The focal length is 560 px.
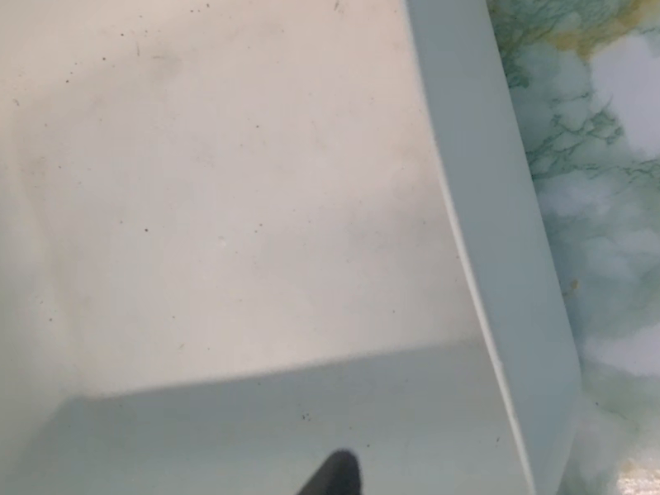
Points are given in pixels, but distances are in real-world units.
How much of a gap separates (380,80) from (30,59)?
0.214m

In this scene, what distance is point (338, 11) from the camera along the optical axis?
0.234 metres

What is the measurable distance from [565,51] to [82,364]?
32.5 centimetres

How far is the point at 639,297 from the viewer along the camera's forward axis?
0.607 feet

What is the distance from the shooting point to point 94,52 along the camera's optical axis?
1.075 feet

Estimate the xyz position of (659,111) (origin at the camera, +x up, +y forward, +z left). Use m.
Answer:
(0.043, 0.166, -0.112)

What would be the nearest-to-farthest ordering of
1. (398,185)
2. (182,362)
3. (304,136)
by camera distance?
(398,185), (304,136), (182,362)

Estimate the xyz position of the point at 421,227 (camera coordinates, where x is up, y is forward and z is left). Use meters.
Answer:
(0.007, 0.232, -0.039)

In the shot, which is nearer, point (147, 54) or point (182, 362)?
point (147, 54)

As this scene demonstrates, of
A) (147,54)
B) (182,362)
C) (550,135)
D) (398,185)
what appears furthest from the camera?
(182,362)

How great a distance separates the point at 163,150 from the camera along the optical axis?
0.315 m

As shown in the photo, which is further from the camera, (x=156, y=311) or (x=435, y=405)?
(x=156, y=311)

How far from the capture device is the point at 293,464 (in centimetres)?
30.5

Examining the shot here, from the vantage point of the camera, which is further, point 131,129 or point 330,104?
point 131,129

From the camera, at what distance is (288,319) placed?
28.8cm

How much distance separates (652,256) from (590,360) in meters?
0.046

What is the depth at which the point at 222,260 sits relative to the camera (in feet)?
1.005

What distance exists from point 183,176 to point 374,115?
0.381 feet

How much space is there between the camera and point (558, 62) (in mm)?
184

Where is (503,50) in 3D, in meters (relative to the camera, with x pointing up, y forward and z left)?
(0.069, 0.196, -0.064)

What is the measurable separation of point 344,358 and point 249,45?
0.457 feet

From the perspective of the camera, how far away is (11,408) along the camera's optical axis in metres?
0.400

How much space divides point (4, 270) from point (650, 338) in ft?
1.180
